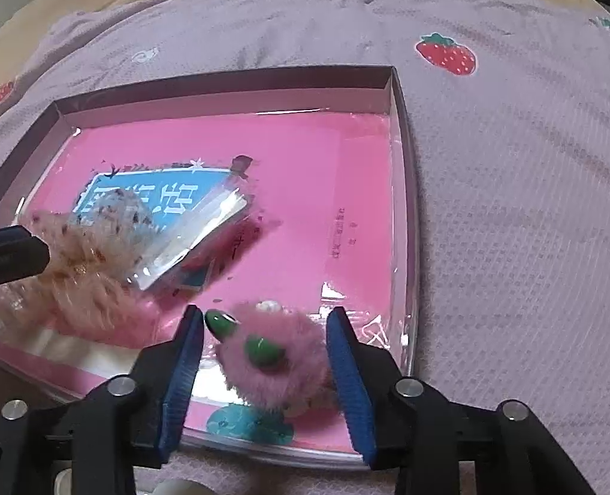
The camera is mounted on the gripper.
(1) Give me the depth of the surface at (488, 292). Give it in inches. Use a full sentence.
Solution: In this image, the depth of the surface at (488, 292) is roughly 6.5 inches.
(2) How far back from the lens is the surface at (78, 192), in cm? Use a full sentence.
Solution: In camera coordinates, the surface at (78, 192) has a depth of 23.8 centimeters.
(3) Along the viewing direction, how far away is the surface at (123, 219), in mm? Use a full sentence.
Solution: The z-distance from the camera to the surface at (123, 219) is 170 millimeters.
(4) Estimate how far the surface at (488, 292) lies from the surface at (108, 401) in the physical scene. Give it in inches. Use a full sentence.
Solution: The estimated distance from the surface at (488, 292) to the surface at (108, 401) is 6.5 inches.
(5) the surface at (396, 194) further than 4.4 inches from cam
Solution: Yes.
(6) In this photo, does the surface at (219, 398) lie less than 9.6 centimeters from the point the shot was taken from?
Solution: No.
